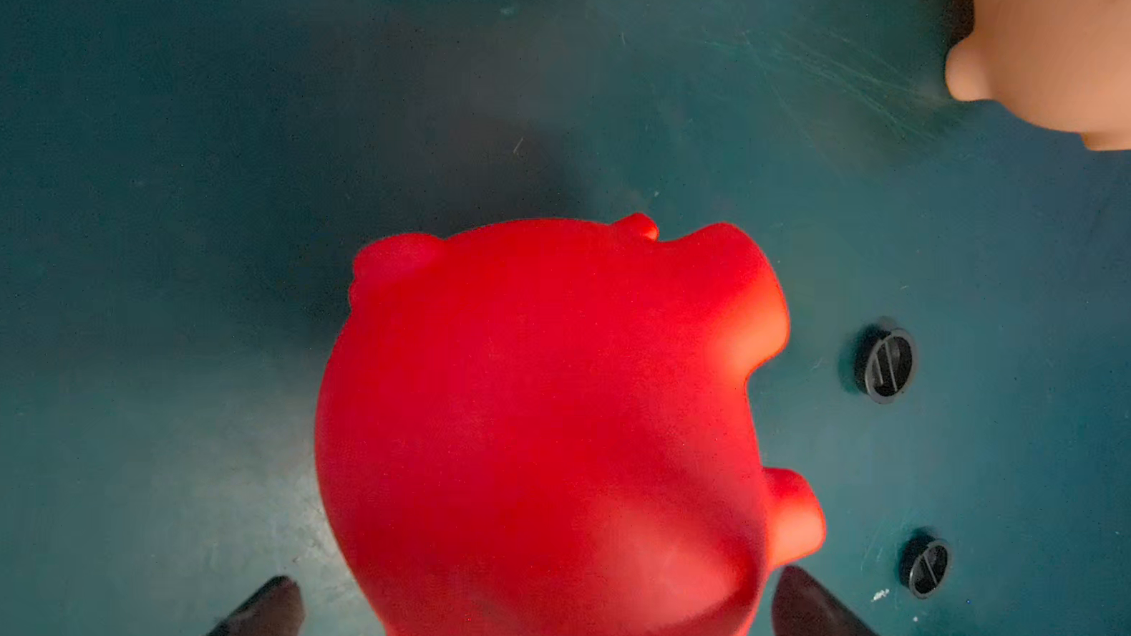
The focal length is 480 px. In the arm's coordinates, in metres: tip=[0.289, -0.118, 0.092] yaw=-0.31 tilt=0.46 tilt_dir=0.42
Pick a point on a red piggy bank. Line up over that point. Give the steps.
Red piggy bank: pixel (565, 525)
Going straight down, the gripper lands at: (454, 403)
Error right in the picture ≈ 0.000 m
Error up in the picture ≈ 0.018 m (as if seen from straight overhead; perspective puts the point's pixel below the landing spot)
Picture right, in the arm's axes = (cos(yaw), sin(yaw)) = (cos(-0.31), sin(-0.31)) = (0.952, -0.305)
Picture up, in the arm's axes = (-sin(yaw), cos(yaw)) = (0.305, 0.952)
Move = error right × picture right + error up × picture up = 0.000 × (0.952, -0.305) + 0.018 × (0.305, 0.952) = (0.005, 0.017) m
New position = tip + move = (0.289, -0.118) + (0.005, 0.017) = (0.294, -0.101) m
Distance to move = √(0.005² + 0.017²) = 0.018 m
Lined up to begin with (within 0.02 m)? 0.018 < 0.02, so yes
